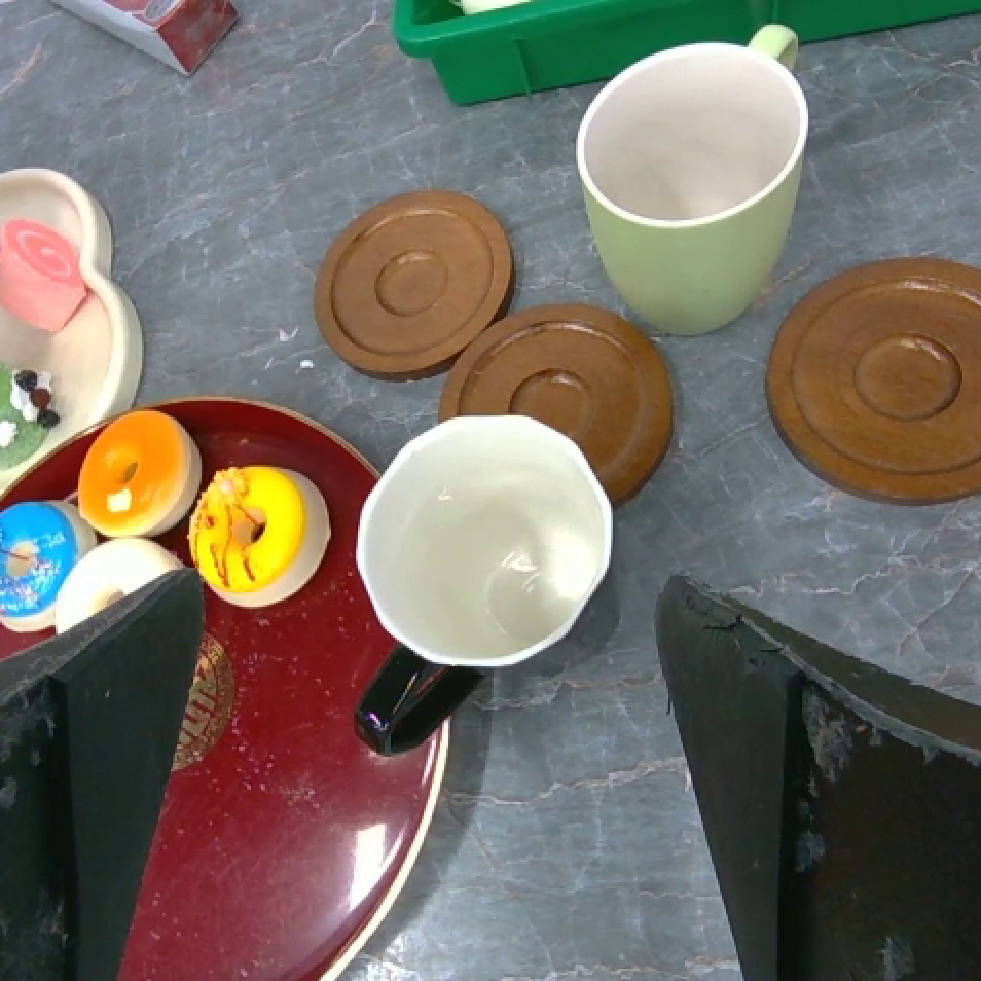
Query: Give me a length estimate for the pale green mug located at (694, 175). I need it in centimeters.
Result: The longest measurement of the pale green mug located at (694, 175) is around 12 cm.
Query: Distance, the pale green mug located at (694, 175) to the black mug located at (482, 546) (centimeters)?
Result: The distance of the pale green mug located at (694, 175) from the black mug located at (482, 546) is about 19 cm.
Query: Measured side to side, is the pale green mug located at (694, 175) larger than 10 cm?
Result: No.
